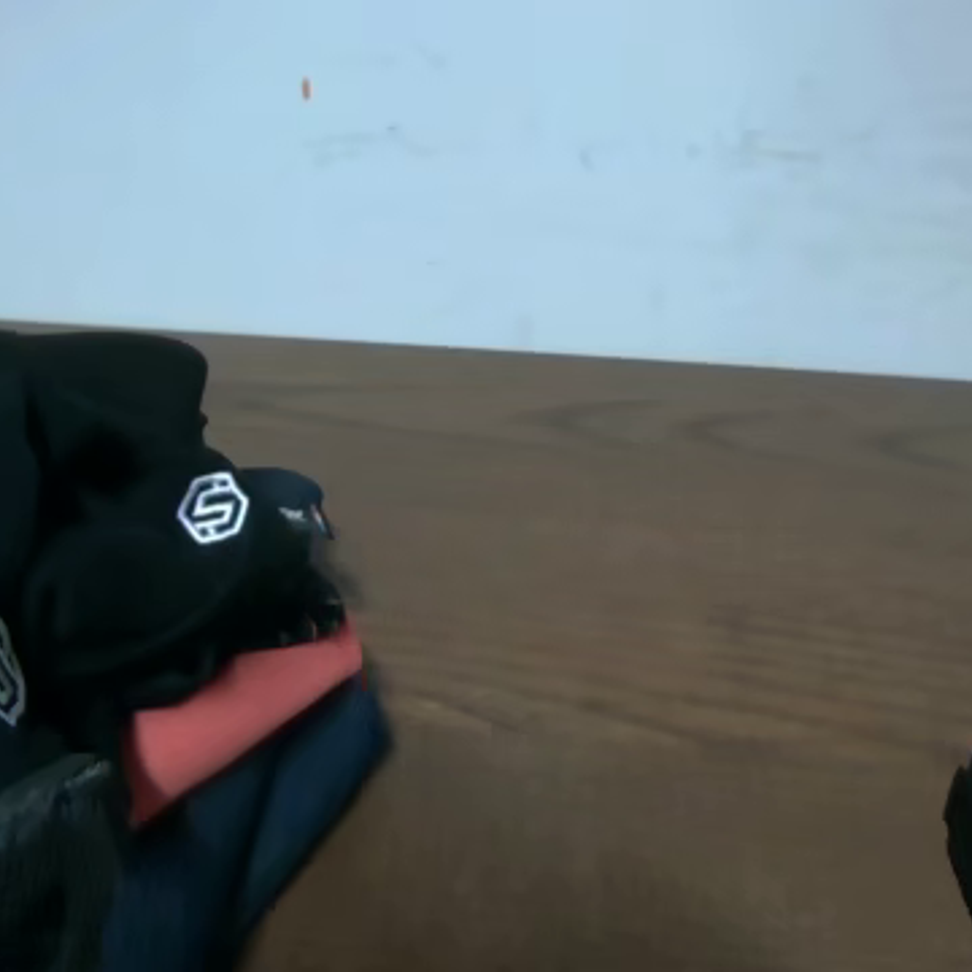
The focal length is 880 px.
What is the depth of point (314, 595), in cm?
26.2
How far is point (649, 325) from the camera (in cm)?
60.1
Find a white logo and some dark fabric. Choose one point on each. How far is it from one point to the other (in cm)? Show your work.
White logo: at (4, 679), depth ≈ 16.8 cm
Dark fabric: at (220, 854), depth ≈ 22.4 cm
Difference in the image plane ≈ 6.1 cm
Depth difference = 22.4 − 16.8 = 5.6 cm
Distance = √(difference in the image plane² + depth difference²) = √(6.1² + 5.6²) = 8.3 cm
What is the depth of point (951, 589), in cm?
40.1
